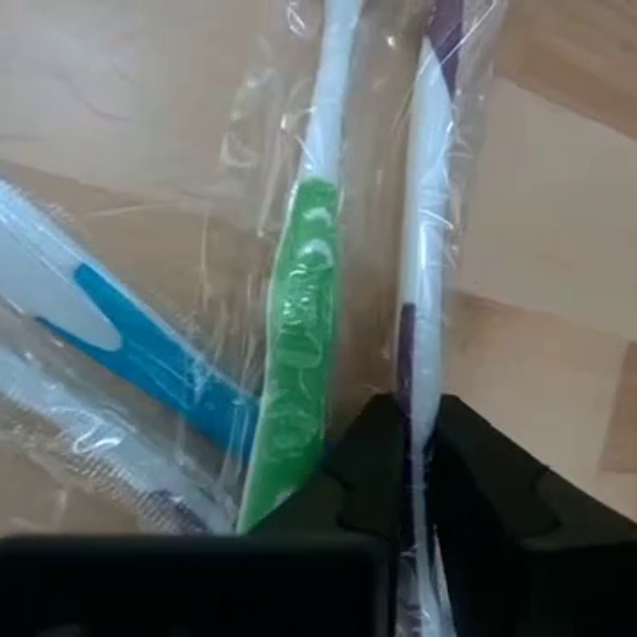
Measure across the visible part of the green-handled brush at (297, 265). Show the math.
Real span: about 1.1 cm
Edge pixels: (274, 262), (339, 271)
Span in the image = sqrt((339 - 274)^2 + (271 - 262)^2) = 66 px
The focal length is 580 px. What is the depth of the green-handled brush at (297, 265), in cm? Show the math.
Depth = focal length * real span / span in the image = 580 * 1.1 / 66 = 9.7 cm
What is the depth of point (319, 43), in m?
0.10
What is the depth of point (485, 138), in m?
0.11
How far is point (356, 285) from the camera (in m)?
0.11
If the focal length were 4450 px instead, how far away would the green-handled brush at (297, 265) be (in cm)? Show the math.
Depth = focal length * real span / span in the image = 4450 * 1.1 / 66 = 74.2 cm
